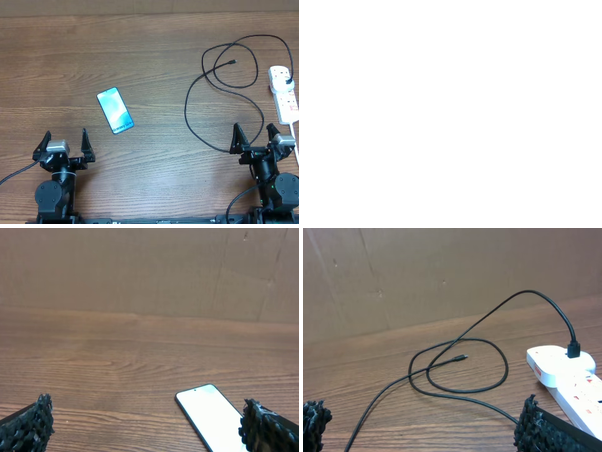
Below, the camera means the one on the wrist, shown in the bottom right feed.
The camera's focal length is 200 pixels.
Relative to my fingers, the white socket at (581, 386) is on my right.
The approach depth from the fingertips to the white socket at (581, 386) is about 0.147 metres.
